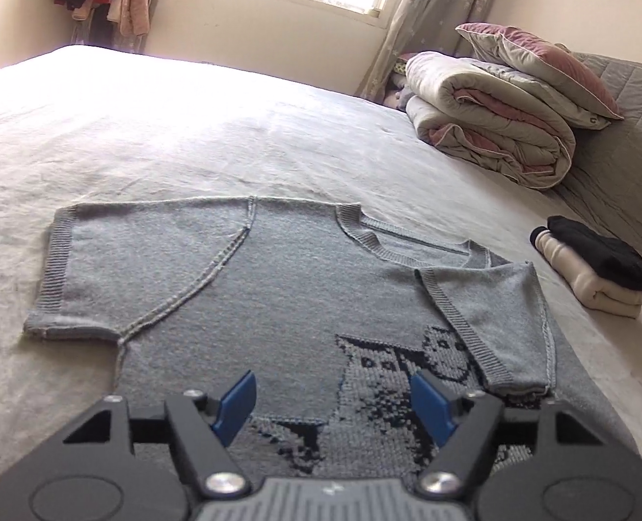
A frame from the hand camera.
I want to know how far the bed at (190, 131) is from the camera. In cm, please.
51.0 cm
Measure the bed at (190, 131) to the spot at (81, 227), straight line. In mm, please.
311 mm
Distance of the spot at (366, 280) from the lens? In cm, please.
30.3 cm
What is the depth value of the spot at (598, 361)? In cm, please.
31.3 cm
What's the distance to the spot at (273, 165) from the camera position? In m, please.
0.474 m
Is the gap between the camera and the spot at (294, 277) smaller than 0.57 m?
yes
